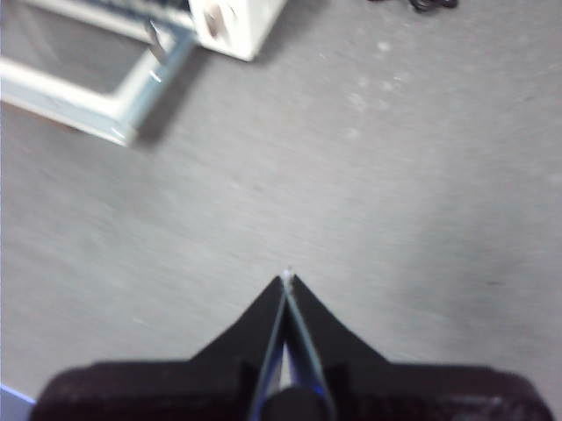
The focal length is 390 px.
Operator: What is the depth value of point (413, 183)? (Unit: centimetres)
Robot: 42.3 centimetres.
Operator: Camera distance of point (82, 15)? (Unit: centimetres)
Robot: 49.3 centimetres.
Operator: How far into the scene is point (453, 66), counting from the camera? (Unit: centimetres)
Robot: 49.4 centimetres.
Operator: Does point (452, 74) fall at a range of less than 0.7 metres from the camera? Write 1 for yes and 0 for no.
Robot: 1
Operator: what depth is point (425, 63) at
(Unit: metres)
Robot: 0.494 metres.
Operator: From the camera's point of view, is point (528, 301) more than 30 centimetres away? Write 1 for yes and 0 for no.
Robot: 1
